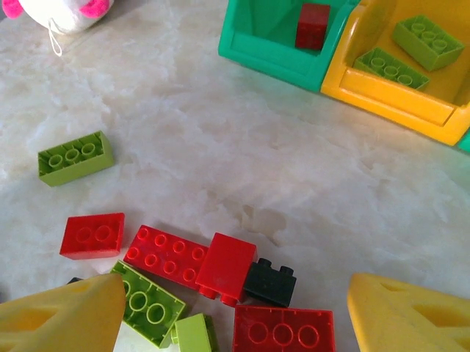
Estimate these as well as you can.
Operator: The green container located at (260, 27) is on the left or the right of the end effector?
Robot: right
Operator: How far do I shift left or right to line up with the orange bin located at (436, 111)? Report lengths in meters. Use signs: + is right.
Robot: 0.16
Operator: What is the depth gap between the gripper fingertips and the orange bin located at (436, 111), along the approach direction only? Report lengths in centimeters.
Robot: 16
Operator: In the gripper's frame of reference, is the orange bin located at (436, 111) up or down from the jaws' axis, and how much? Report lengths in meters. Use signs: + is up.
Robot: 0.02
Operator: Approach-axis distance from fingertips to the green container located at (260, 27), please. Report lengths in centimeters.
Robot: 31
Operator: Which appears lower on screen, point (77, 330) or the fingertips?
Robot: point (77, 330)
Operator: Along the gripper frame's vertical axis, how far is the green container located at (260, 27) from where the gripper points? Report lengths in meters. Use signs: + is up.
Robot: 0.09
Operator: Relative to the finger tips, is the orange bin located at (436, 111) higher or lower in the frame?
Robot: higher
